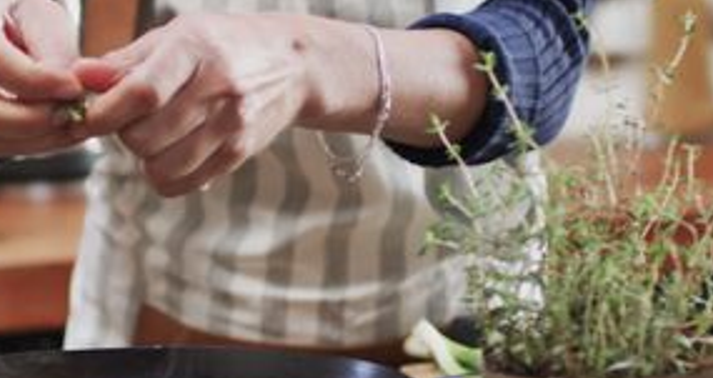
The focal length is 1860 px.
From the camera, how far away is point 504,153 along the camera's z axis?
1199 millimetres

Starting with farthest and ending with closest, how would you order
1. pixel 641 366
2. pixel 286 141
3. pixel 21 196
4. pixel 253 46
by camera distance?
pixel 21 196, pixel 286 141, pixel 253 46, pixel 641 366

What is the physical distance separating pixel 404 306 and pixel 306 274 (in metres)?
0.08

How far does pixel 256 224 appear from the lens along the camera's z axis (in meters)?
1.47

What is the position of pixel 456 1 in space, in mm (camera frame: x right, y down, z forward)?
(67, -126, 1261)

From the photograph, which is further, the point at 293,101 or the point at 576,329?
the point at 293,101

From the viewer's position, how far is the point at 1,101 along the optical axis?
1101 mm

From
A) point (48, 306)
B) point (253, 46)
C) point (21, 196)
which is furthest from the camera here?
point (21, 196)

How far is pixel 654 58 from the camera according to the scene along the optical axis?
285cm

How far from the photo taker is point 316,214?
4.78 feet

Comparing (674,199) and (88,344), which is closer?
(674,199)

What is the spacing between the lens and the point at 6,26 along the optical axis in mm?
1149

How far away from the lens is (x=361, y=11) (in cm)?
143

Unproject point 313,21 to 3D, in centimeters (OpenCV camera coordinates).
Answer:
(-3, -10, 111)

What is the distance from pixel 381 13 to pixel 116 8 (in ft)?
0.66

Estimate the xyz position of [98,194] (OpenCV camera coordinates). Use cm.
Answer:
(-22, 0, 155)

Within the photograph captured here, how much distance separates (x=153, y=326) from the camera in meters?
1.53

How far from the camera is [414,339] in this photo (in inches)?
53.3

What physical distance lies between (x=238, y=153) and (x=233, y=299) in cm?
43

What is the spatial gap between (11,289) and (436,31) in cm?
99

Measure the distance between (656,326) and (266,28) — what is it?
13.1 inches

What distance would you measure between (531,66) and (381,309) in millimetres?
335

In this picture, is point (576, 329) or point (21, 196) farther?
point (21, 196)
